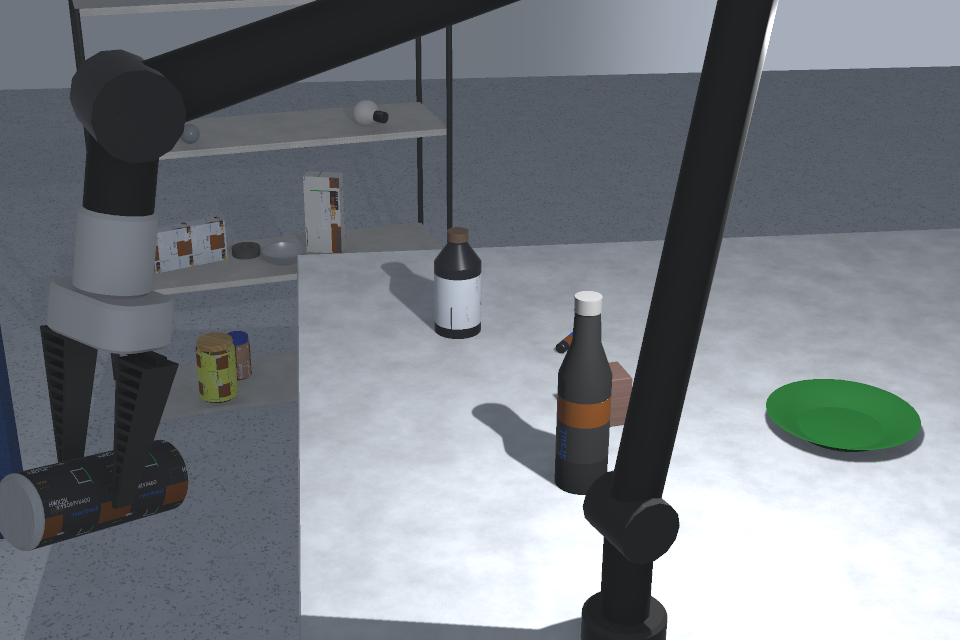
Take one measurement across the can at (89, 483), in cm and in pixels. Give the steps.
Physical span ~ 5.1 cm
Opposite edges: (83, 457), (101, 529)
Span in the image = sqrt((101 - 83)**2 + (529 - 457)**2) = 74 px
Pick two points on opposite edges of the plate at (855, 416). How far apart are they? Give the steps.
Physical span ~ 18.4 cm
Opposite edges: (766, 404), (920, 426)
Span in the image = sqrt((920 - 766)**2 + (426 - 404)**2) = 156 px
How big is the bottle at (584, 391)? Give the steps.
Physical span ~ 23.7 cm
Opposite edges: (580, 494), (588, 291)
Span in the image = sqrt((588 - 580)**2 + (494 - 291)**2) = 203 px
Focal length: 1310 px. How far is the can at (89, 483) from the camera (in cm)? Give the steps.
Distance = focal length * physical span / span in the image = 1310 * 5.1 / 74 = 90.3 cm
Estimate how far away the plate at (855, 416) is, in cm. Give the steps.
Distance = focal length * physical span / span in the image = 1310 * 18.4 / 156 = 154.5 cm
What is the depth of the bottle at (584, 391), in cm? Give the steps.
Distance = focal length * physical span / span in the image = 1310 * 23.7 / 203 = 152.9 cm
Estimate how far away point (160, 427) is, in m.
2.970
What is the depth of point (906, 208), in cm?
437.5
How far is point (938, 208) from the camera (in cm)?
437.7
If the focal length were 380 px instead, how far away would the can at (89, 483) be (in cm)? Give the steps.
Distance = focal length * physical span / span in the image = 380 * 5.1 / 74 = 26.2 cm
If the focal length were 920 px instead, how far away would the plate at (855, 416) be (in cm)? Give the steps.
Distance = focal length * physical span / span in the image = 920 * 18.4 / 156 = 108.5 cm
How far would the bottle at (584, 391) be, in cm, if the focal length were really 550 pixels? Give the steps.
Distance = focal length * physical span / span in the image = 550 * 23.7 / 203 = 64.2 cm
